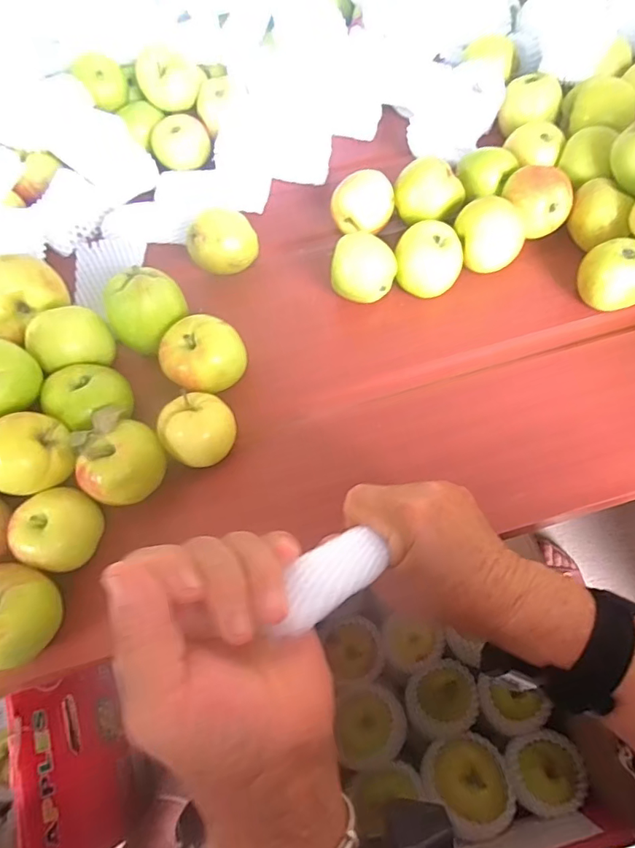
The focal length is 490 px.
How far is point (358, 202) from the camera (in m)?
0.46
